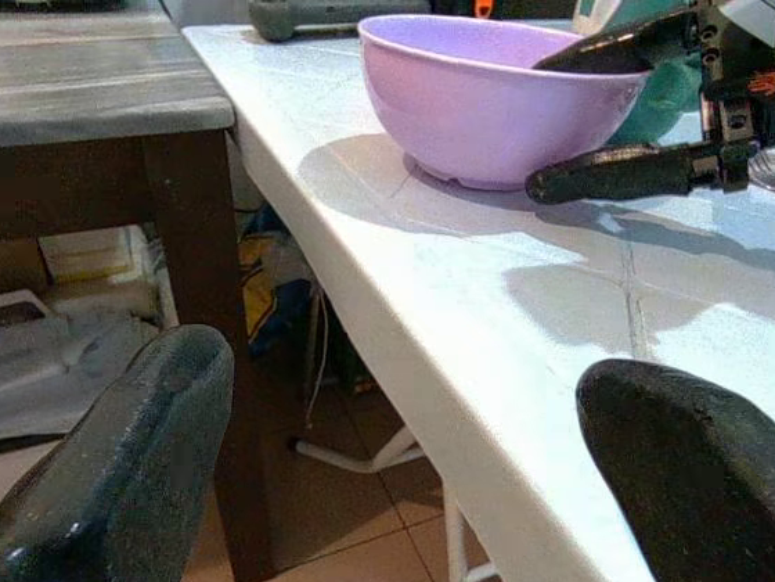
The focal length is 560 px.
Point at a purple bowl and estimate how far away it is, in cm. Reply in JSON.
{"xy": [482, 118], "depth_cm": 24.1}
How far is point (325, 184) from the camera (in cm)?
29.0
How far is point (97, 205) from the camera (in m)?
0.413
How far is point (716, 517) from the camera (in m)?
0.067
